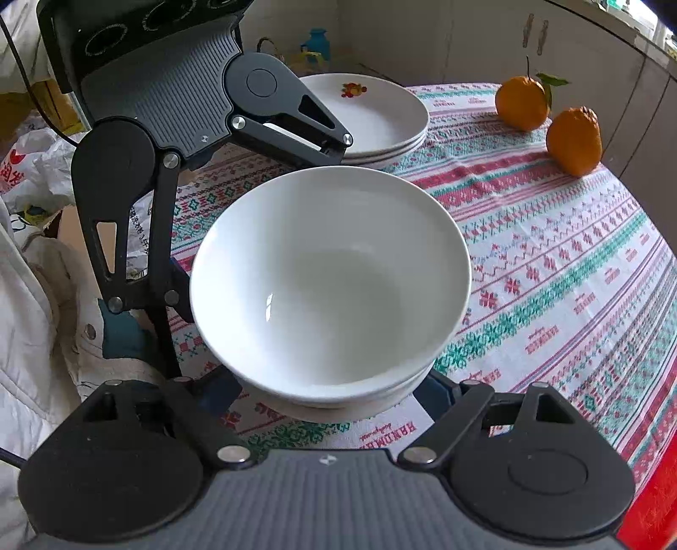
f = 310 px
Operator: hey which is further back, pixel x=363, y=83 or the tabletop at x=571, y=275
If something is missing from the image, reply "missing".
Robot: Pixel x=363, y=83
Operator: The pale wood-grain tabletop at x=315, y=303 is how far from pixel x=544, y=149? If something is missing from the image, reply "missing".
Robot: missing
